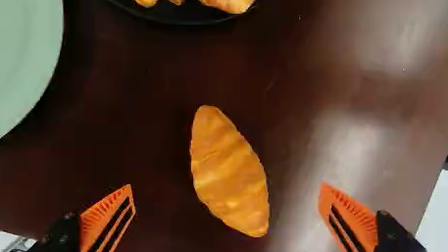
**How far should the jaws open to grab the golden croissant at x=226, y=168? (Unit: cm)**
6.5 centimetres.

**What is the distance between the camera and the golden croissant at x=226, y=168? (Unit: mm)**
206 millimetres.

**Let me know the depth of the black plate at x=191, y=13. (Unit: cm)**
21.8 centimetres.

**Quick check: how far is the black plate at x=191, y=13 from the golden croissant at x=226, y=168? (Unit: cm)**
14.7 centimetres.

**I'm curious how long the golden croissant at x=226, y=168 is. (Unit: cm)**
10.8 centimetres.

